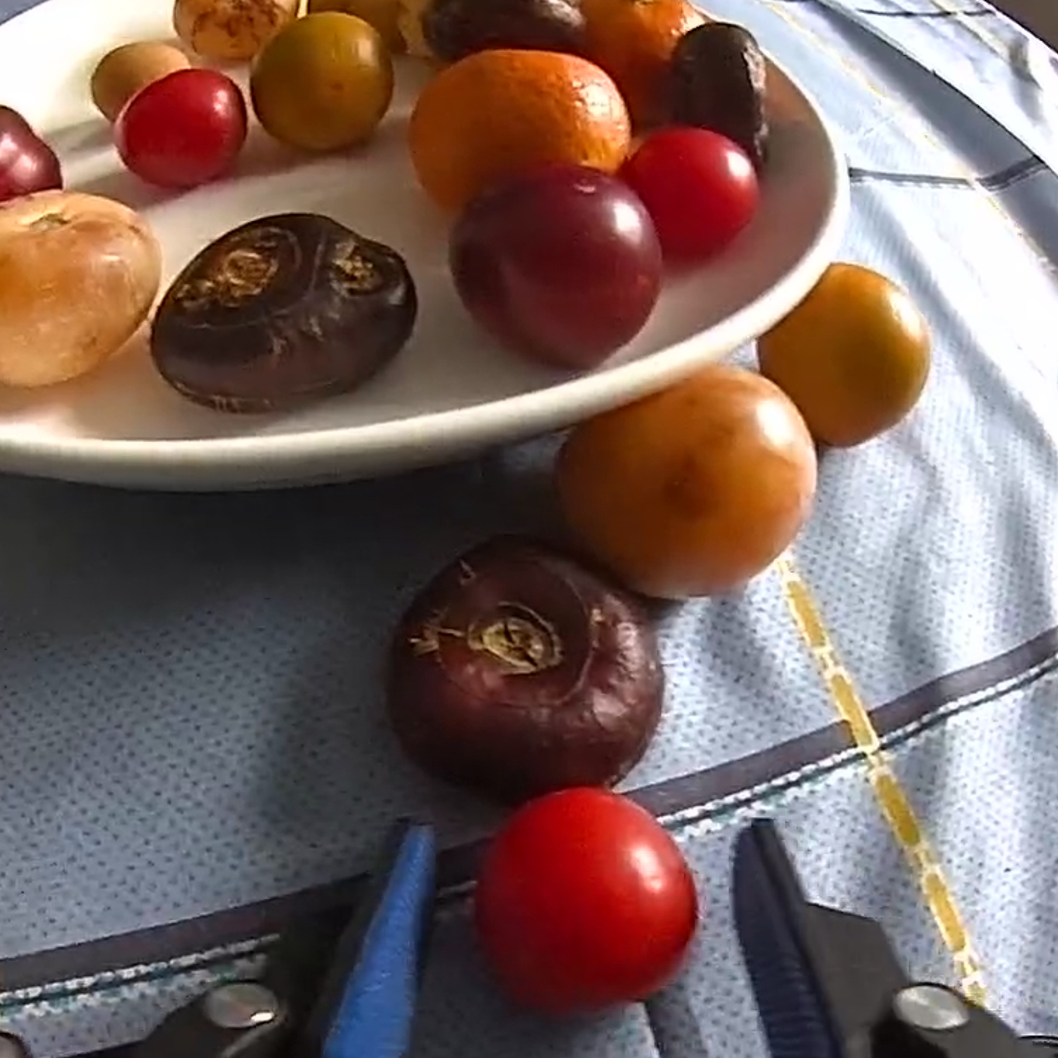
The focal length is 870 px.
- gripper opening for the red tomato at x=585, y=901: 2.9 centimetres.
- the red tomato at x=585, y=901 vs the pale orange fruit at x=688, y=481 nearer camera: The red tomato.
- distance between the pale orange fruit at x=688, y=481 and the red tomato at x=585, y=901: 6.2 centimetres.
